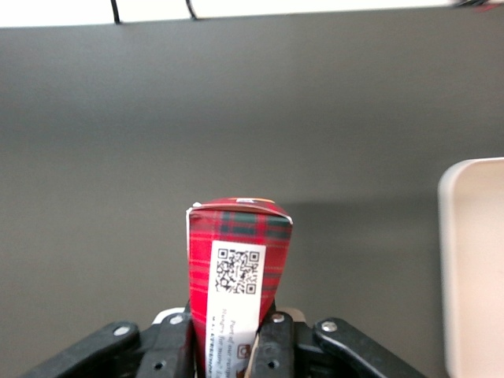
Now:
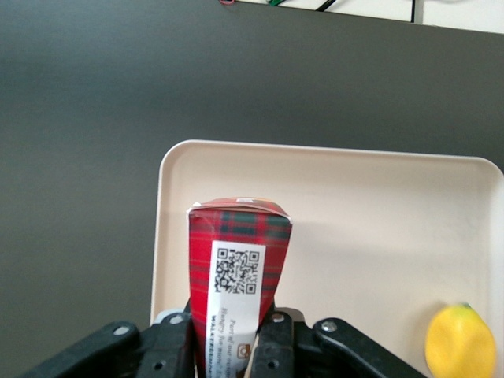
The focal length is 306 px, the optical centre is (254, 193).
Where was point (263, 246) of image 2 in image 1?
moved
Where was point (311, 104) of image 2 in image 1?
out of view
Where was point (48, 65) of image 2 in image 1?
[317, 103]
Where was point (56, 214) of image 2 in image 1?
[345, 245]
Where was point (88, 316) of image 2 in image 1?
[386, 334]
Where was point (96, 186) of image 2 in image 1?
[379, 214]
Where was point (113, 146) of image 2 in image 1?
[389, 173]
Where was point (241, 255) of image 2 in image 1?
moved
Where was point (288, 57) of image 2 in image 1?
out of view
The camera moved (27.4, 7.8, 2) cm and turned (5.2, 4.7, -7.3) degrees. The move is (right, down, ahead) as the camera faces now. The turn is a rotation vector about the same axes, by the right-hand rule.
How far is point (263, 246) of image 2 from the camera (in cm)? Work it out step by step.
In image 1: it moved, so can't triangulate
Estimated depth ≈ 11.0 cm
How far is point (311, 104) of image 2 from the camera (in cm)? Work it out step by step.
In image 1: out of view, so can't triangulate
Estimated depth ≈ 34.0 cm
